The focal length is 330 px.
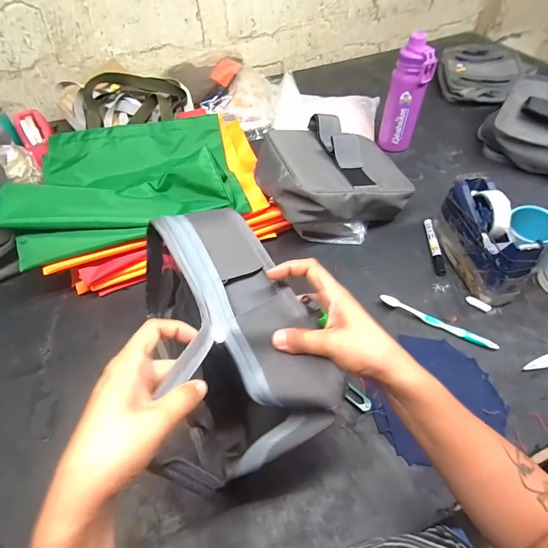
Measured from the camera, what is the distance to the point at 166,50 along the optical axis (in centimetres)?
99.2

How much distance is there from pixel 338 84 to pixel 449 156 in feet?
1.568

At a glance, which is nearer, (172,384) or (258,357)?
(172,384)

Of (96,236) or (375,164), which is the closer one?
(96,236)

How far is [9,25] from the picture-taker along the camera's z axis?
84.9cm

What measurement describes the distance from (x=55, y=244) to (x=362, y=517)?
0.582m

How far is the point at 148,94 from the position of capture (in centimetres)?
80.1

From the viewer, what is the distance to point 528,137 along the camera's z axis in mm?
779

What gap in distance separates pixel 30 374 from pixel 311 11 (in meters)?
1.247

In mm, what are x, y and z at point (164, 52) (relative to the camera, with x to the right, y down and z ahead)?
(-334, -675, 992)

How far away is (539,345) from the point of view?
0.492 m

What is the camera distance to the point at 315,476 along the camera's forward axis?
0.404 m

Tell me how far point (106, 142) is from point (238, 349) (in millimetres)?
644

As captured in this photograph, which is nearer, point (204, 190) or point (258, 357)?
point (258, 357)

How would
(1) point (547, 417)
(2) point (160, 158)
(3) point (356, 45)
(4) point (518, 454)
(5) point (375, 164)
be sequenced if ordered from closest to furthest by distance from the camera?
1. (4) point (518, 454)
2. (1) point (547, 417)
3. (5) point (375, 164)
4. (2) point (160, 158)
5. (3) point (356, 45)

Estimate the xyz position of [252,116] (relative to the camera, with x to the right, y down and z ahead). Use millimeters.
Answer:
(-58, -421, 874)

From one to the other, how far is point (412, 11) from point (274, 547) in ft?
5.147

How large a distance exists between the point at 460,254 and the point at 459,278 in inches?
1.66

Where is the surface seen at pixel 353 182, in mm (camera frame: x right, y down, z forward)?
(143, -165, 585)

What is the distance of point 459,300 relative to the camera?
553 mm

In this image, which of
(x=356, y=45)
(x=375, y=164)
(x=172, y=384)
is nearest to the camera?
(x=172, y=384)

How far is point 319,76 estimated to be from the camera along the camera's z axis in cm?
113.0

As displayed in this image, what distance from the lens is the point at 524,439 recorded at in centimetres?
41.4
